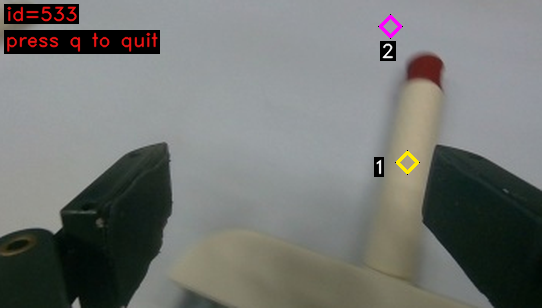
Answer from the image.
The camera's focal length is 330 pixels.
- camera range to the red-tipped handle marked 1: 187 mm
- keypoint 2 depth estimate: 267 mm
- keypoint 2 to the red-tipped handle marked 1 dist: 136 mm
